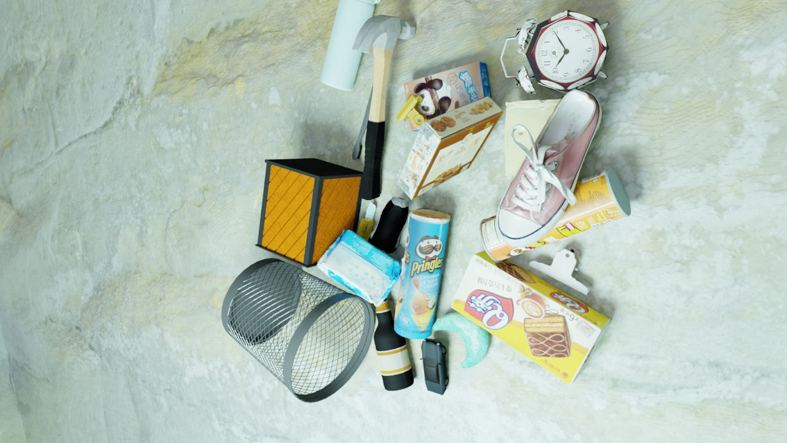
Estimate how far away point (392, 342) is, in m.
1.052
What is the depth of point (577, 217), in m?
0.831
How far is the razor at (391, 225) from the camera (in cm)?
102.2
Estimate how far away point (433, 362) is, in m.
1.020
